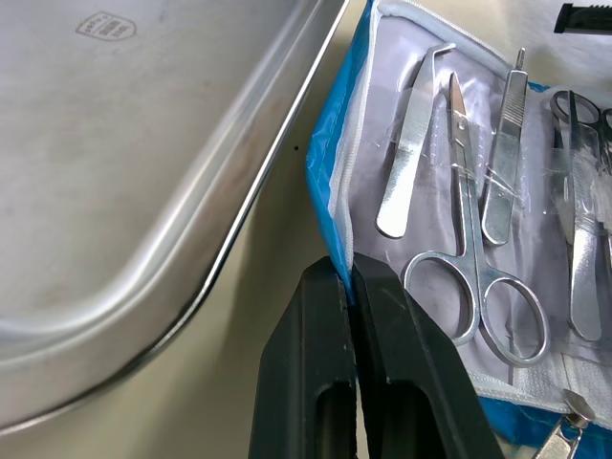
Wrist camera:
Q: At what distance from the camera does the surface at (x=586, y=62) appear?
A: 21.2 cm.
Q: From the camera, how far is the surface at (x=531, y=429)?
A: 9.4 cm.
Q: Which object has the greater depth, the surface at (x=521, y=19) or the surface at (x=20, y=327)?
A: The surface at (x=521, y=19).
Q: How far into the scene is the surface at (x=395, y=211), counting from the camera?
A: 11.3 cm.
